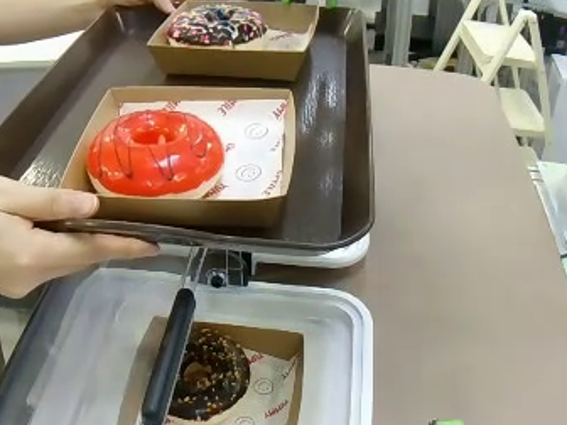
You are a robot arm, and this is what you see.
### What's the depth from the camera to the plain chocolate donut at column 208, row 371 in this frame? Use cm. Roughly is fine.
Approximately 51 cm

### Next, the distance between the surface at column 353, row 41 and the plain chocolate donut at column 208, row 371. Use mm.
Approximately 349 mm

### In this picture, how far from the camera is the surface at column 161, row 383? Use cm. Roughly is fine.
Approximately 31 cm

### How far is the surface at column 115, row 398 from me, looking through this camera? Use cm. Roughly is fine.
Approximately 51 cm

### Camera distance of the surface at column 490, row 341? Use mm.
Approximately 598 mm

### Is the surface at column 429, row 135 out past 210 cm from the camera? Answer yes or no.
No

